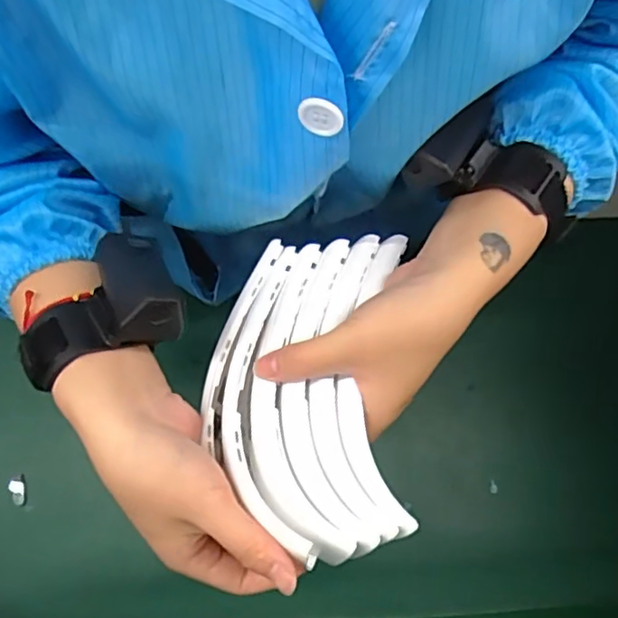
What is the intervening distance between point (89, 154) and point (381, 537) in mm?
262

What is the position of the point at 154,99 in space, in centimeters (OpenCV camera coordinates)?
(-7.2, -9.8, 28.6)

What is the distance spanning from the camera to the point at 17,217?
1.094 ft

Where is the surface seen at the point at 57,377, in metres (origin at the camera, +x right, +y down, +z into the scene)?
(-0.129, 0.035, 0.313)

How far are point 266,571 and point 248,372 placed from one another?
4.11 inches

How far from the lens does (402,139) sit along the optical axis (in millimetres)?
312

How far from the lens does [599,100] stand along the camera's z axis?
0.34m

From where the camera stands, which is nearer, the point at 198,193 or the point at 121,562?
the point at 198,193

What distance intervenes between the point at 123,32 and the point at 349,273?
179 mm

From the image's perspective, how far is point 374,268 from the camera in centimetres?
37.5

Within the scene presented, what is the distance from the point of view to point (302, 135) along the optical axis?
0.27 meters

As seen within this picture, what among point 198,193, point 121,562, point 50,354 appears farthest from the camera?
point 121,562

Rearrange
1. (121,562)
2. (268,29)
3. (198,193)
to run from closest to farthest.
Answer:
(268,29) → (198,193) → (121,562)

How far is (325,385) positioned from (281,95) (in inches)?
5.91

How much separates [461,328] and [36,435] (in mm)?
450

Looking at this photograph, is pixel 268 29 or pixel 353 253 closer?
pixel 268 29

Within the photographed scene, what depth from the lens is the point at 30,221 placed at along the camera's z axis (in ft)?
1.10

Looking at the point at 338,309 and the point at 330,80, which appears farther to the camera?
the point at 338,309

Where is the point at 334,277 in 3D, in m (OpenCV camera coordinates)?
(0.016, -0.019, 0.368)

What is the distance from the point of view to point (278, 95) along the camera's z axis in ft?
0.85

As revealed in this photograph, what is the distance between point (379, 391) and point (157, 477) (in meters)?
0.12

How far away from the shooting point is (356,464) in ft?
1.04

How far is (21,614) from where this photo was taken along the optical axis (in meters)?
0.54
